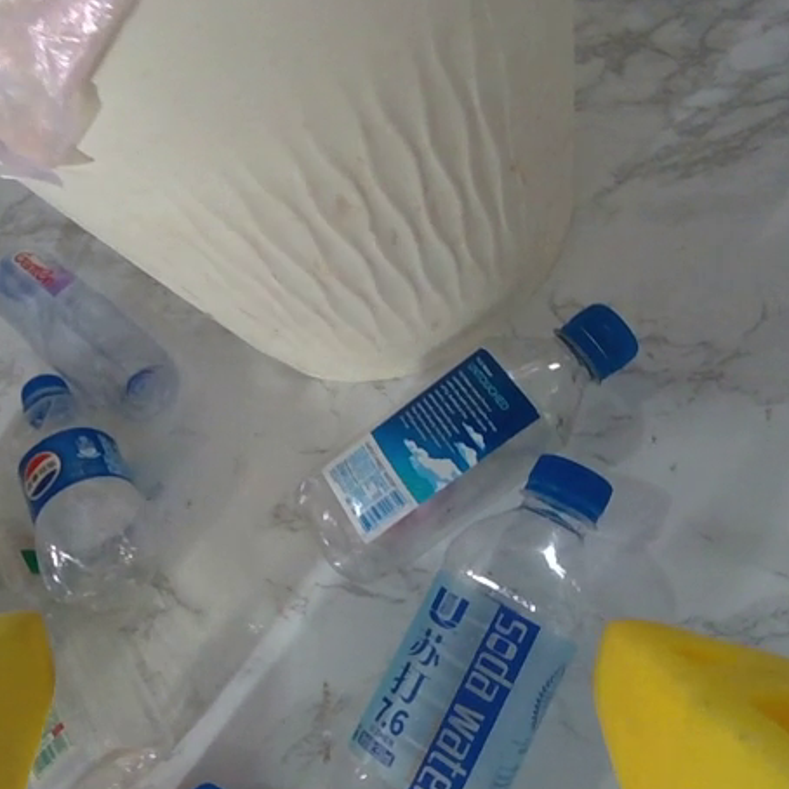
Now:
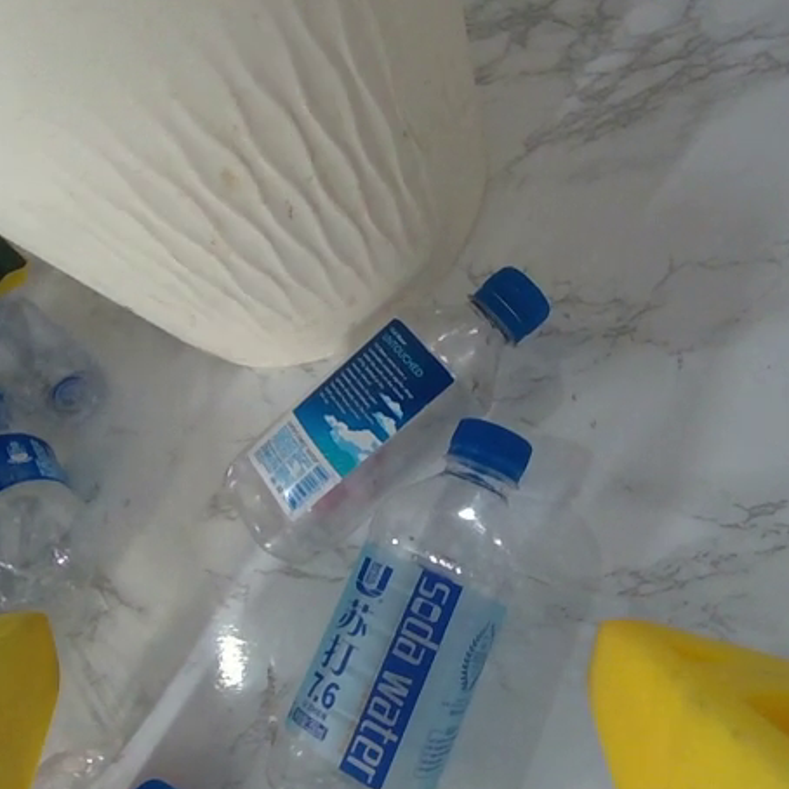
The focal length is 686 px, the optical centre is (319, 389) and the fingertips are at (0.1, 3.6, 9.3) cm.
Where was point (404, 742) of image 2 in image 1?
[472, 777]
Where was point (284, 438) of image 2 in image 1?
[361, 459]
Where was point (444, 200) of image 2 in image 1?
[535, 231]
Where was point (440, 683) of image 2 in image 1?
[511, 721]
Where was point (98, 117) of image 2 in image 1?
[230, 144]
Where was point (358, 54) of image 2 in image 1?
[484, 91]
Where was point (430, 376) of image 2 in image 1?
[515, 410]
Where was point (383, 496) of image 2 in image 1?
[454, 523]
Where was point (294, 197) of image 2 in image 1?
[401, 225]
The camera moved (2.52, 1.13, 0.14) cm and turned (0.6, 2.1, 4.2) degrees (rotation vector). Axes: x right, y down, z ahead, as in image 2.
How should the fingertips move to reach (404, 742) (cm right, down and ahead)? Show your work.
Match in image 1: (472, 777)
Lens distortion: small
Corrected for the turn = (472, 777) rotated by (-0.6, -2.1, -4.2) degrees = (475, 772)
Disparity in x = 475 - 404 = 71 px
Pixels from centre = 475 - 319 = 156 px
Depth = (focal length · move right - pixels from centre · move ahead) / disparity = (686 · 2.52 - 156 · 0.14) / 71 = (1728.72 - 21.84) / 71 = 1706.88 / 71 = 24.0 cm
Right of the camera = (x - centre x) · depth / focal length = (404 - 319) · 24.0 / 686 = 3.0 cm
Down from the camera = (y - centre y) · depth / focal length = (742 - 389) · 24.0 / 686 = 12.3 cm
From the fingertips = (right, down, depth) - fingertips = (3.0, 12.3, 24.0) - (0.1, 3.6, 9.3) = (2.9, 8.7, 14.7) cm
If I closed now, would that point be between the fingertips? no
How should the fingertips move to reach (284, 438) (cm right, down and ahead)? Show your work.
Match in image 1: (361, 459)
Lens distortion: small
Corrected for the turn = (361, 459) rotated by (-0.6, -2.1, -4.2) degrees = (341, 464)
Disparity in x = 341 - 284 = 57 px
Pixels from centre = 341 - 319 = 22 px
Depth = (focal length · move right - pixels from centre · move ahead) / disparity = (686 · 2.52 - 22 · 0.14) / 57 = (1728.72 - 3.08) / 57 = 1725.64 / 57 = 30.3 cm
Right of the camera = (x - centre x) · depth / focal length = (284 - 319) · 30.3 / 686 = -1.5 cm
Down from the camera = (y - centre y) · depth / focal length = (438 - 389) · 30.3 / 686 = 2.2 cm
From the fingertips = (right, down, depth) - fingertips = (-1.5, 2.2, 30.3) - (0.1, 3.6, 9.3) = (-1.6, -1.4, 21.0) cm
If I closed now, would that point be between the fingertips? no
